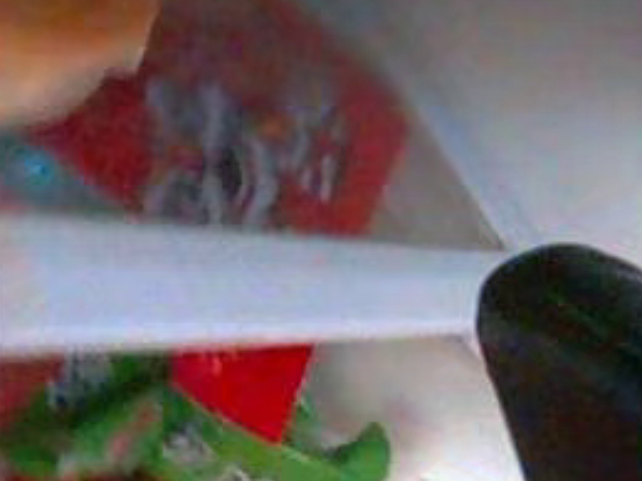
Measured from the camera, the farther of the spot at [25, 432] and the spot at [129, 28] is the spot at [25, 432].
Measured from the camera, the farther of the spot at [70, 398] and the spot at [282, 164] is the spot at [282, 164].
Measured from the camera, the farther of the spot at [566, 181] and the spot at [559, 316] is the spot at [566, 181].
